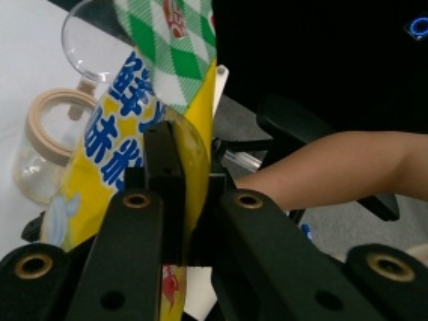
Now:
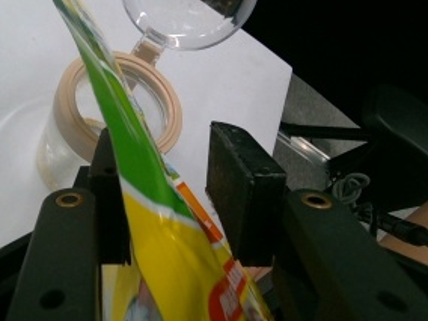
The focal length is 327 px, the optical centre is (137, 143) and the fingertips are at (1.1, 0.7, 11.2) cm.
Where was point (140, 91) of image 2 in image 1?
[87, 115]
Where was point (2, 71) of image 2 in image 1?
out of view
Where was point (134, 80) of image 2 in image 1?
[81, 108]
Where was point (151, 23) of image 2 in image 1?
[87, 67]
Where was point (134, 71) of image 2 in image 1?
[80, 101]
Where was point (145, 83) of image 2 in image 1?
[89, 109]
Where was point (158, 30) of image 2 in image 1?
[92, 71]
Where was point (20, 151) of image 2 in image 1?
out of view
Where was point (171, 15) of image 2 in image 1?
[101, 61]
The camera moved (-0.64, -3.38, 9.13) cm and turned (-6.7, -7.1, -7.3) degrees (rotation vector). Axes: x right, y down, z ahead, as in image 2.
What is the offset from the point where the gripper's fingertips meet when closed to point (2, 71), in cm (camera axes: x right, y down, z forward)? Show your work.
In image 1: out of view, so can't triangulate
Depth ≈ 28.0 cm
Right of the camera = (x - centre x) * depth / focal length = (2 - 137) * 28.0 / 327 = -11.6 cm
Down from the camera = (y - centre y) * depth / focal length = (71 - 143) * 28.0 / 327 = -6.2 cm
From the fingertips = (right, down, depth) - fingertips = (-11.6, -6.2, 28.0) - (1.1, 0.7, 11.2) = (-12.7, -6.9, 16.8) cm
If I closed now, would that point be between the fingertips? no
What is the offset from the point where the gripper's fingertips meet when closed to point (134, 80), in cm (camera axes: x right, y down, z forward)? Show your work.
In image 1: (81, 108)
Lens distortion: small, but there's too little parallax to triangulate reliably
Depth ≈ 22.3 cm
Right of the camera = (x - centre x) * depth / focal length = (134 - 137) * 22.3 / 327 = -0.2 cm
Down from the camera = (y - centre y) * depth / focal length = (80 - 143) * 22.3 / 327 = -4.3 cm
From the fingertips = (right, down, depth) - fingertips = (-0.2, -4.3, 22.3) - (1.1, 0.7, 11.2) = (-1.3, -5.0, 11.1) cm
If I closed now, would that point be between the fingertips? no
